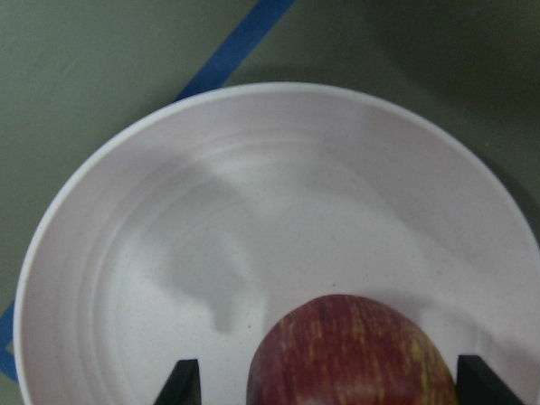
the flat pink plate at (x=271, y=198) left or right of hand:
Left.
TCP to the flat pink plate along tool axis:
13 millimetres.
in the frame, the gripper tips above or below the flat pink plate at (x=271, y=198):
Below.
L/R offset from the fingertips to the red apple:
Right: 6 millimetres.
